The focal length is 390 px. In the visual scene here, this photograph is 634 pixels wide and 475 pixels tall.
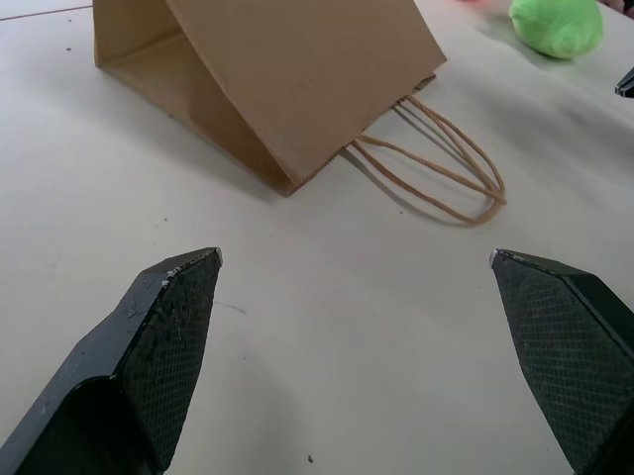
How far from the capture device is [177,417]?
7.2 cm

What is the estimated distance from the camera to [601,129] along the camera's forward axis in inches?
12.92

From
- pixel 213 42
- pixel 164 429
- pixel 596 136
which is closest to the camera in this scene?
pixel 164 429

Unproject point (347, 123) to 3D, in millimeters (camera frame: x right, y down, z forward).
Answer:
(19, -69, 232)

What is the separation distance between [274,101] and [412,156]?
0.097 metres

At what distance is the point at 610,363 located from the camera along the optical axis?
0.200 feet

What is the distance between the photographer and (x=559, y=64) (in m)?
0.391

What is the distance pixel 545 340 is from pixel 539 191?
21.3 cm

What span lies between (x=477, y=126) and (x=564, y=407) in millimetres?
253

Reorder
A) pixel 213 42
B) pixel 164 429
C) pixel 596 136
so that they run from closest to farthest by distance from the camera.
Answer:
1. pixel 164 429
2. pixel 213 42
3. pixel 596 136

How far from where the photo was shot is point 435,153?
0.255 meters

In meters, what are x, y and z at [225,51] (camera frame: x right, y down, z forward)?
(-0.043, -0.089, 0.185)

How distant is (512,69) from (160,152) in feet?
1.078

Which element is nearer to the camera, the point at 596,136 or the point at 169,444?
the point at 169,444

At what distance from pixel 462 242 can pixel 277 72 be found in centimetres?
13.4

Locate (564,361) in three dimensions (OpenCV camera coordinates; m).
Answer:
(0.046, 0.023, 0.072)

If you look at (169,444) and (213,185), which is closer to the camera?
(169,444)

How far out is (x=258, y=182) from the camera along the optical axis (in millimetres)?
209

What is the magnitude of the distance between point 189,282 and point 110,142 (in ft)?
0.523

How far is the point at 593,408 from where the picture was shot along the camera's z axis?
64 millimetres

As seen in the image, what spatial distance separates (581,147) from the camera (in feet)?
0.989

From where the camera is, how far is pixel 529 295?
0.085 metres

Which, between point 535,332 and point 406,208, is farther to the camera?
point 406,208
